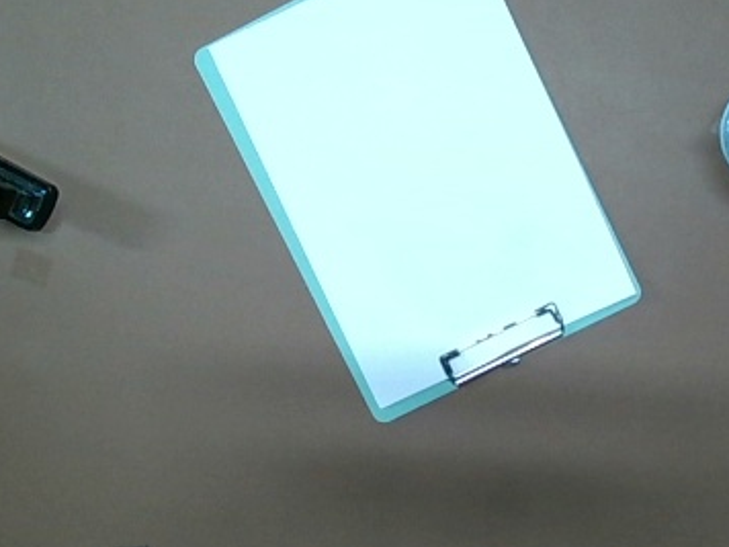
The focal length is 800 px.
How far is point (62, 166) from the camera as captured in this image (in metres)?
0.620

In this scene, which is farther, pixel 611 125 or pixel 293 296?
pixel 293 296

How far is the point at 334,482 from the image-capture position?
2.000ft

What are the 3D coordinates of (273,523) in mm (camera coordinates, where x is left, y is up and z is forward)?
(69, -193, 618)

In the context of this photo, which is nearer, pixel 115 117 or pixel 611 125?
pixel 611 125

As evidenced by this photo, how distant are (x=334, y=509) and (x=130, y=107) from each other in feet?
1.114

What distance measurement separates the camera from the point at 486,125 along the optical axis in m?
0.574

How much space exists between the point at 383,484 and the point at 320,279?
0.164 meters

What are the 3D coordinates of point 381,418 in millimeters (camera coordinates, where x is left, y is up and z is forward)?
(-14, -110, 600)

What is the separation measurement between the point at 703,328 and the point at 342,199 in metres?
0.284

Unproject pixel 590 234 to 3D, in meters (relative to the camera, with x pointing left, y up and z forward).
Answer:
(-0.166, 0.028, 0.568)

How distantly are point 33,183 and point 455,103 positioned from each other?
31.7cm

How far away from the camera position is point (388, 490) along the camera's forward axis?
604mm

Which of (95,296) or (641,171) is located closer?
(641,171)

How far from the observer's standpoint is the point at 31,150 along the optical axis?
2.041 feet

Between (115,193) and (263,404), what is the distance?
0.193 m

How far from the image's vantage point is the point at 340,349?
0.601m

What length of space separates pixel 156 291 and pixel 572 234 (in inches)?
12.39

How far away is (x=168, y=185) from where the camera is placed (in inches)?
24.03

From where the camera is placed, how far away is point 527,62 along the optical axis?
56.7 centimetres

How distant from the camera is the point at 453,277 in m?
0.584
